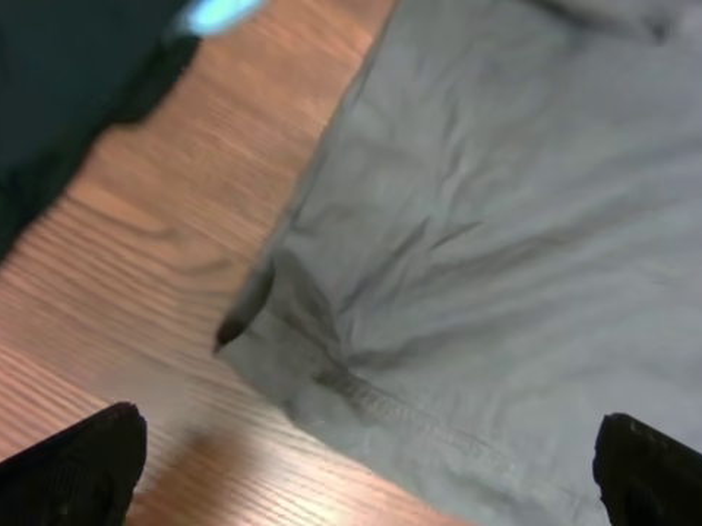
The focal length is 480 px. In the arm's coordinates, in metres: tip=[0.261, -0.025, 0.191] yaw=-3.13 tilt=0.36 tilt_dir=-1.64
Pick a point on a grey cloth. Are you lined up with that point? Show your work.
Grey cloth: pixel (552, 260)
Going straight down, the gripper lands at: (361, 288)
Offset right in the picture ≈ 0.118 m
Offset up in the picture ≈ 0.019 m
Picture right, in the arm's axes = (cos(yaw), sin(yaw)) = (cos(-3.13), sin(-3.13)) = (-1.000, -0.012)
Picture up, in the arm's axes = (-sin(yaw), cos(yaw)) = (0.012, -1.000)
Move = offset right * picture right + offset up * picture up = 0.118 * (-1.000, -0.012) + 0.019 * (0.012, -1.000) = (-0.118, -0.020) m
Goal = tip + move = (0.261, -0.025) + (-0.118, -0.020) = (0.143, -0.045) m
Length of the move = sqrt((-0.118)^2 + (-0.020)^2) = 0.120 m
Lined up (within 0.02 m)? 0.120 >= 0.02, so no
